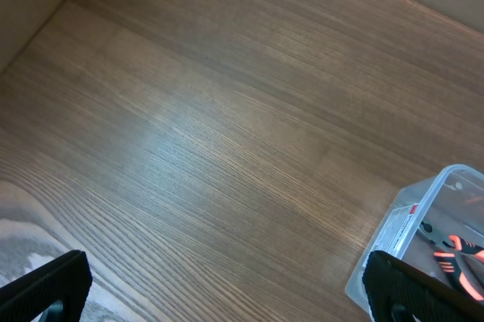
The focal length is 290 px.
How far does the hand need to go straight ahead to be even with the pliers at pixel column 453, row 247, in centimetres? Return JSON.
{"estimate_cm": 20.9}
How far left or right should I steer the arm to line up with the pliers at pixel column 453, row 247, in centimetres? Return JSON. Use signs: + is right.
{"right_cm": 28.4}
